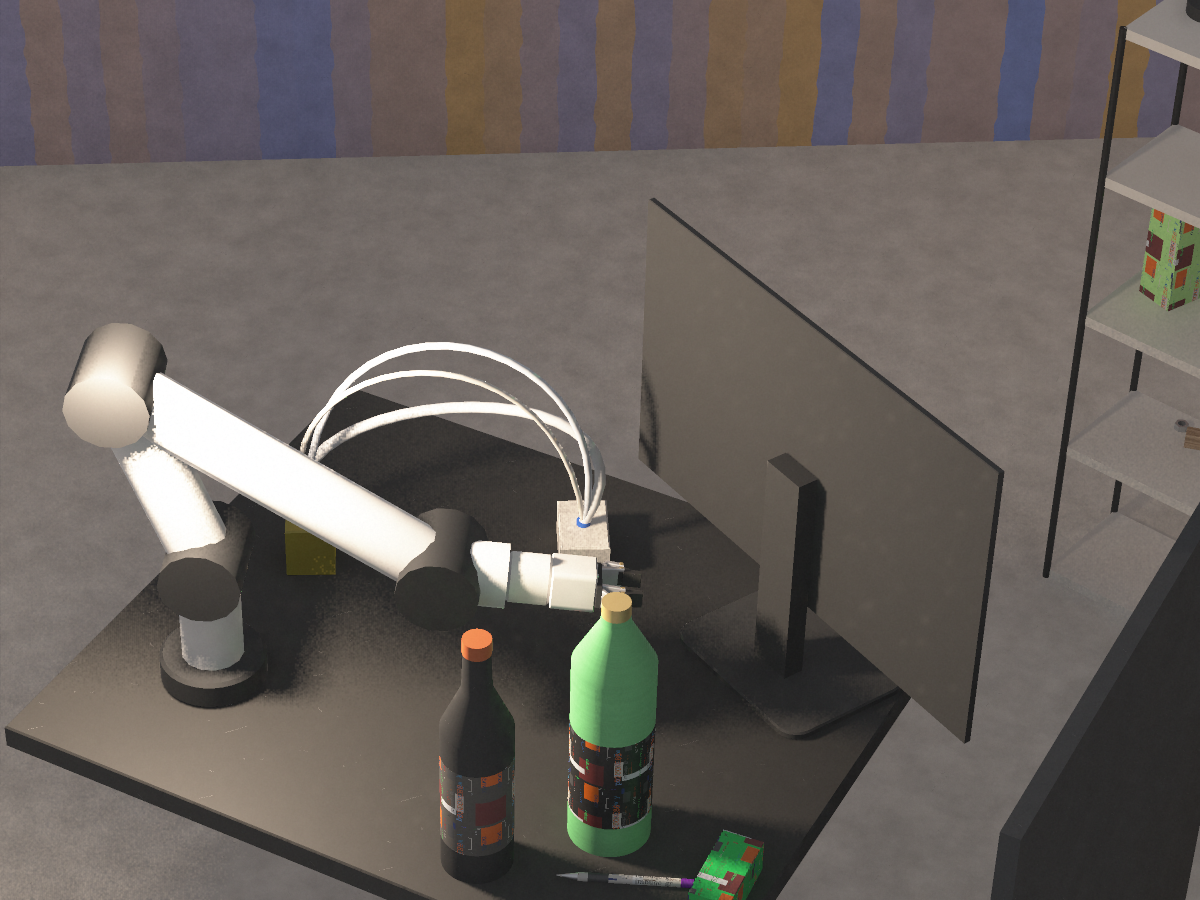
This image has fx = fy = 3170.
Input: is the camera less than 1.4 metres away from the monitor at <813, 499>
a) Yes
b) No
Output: b
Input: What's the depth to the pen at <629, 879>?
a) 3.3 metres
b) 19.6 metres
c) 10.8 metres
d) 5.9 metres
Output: a
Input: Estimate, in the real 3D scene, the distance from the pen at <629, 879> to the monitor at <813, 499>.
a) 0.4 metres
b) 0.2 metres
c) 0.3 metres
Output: a
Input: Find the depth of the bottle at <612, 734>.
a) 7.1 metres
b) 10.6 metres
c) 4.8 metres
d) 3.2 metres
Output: d
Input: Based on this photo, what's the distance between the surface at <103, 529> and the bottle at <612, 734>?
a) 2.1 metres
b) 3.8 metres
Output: a
